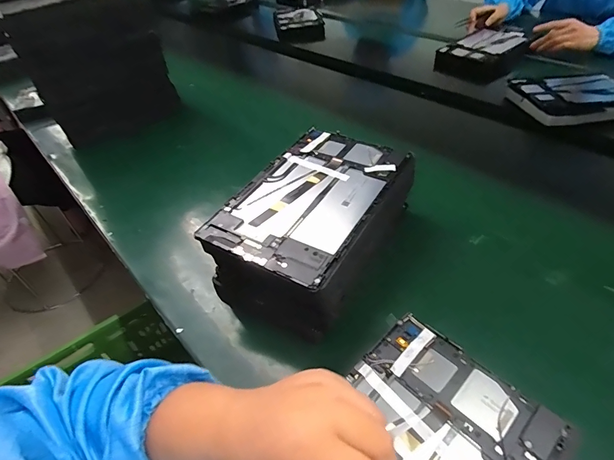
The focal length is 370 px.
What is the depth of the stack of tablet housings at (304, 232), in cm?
45.1
